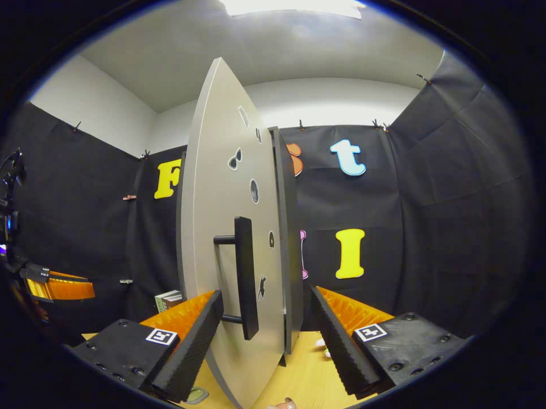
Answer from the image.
Question: Quick sanity check: the point at (236, 120) more than 10 centimeters out from the camera? Return a boolean.
Answer: true

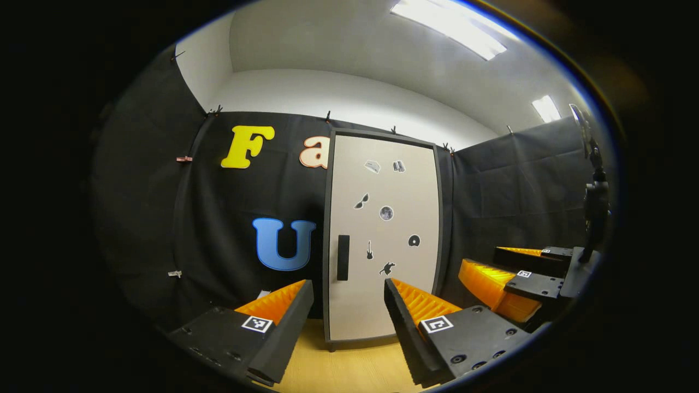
Question: Quick sanity check: the point at (319, 251) more than 100 centimeters out from the camera? Return a boolean.
Answer: false

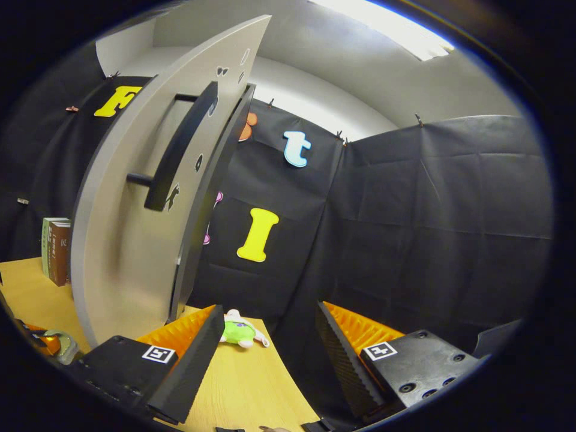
Question: Quick sanity check: the point at (254, 81) more than 60 centimeters out from the camera? Return a boolean.
Answer: true

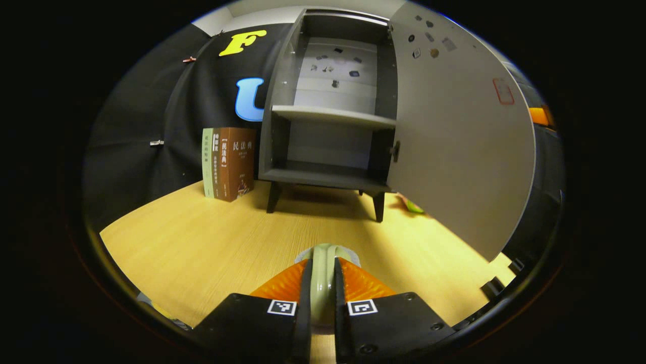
Question: Quick sanity check: the point at (263, 242) more than 50 centimeters out from the camera? Return a boolean.
Answer: false

